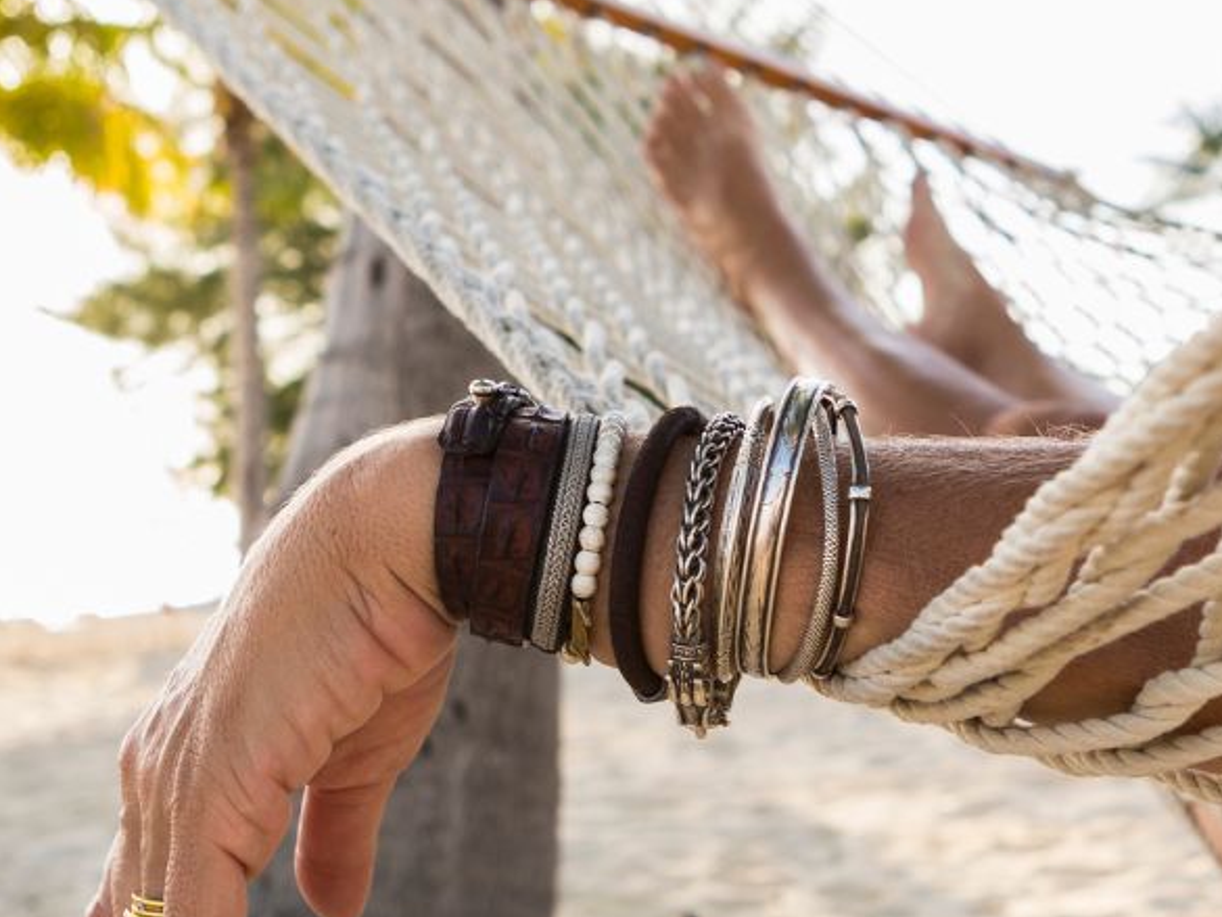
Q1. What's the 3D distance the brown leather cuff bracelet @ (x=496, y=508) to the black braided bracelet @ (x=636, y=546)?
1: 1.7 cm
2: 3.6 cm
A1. 2

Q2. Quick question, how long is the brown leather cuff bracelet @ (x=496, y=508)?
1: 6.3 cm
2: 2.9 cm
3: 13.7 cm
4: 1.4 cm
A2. 1

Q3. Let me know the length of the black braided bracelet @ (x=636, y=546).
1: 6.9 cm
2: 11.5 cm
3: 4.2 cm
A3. 1

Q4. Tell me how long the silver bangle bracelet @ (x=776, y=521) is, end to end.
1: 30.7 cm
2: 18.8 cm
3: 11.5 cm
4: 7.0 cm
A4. 4

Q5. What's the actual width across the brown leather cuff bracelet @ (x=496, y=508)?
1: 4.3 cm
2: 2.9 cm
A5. 2

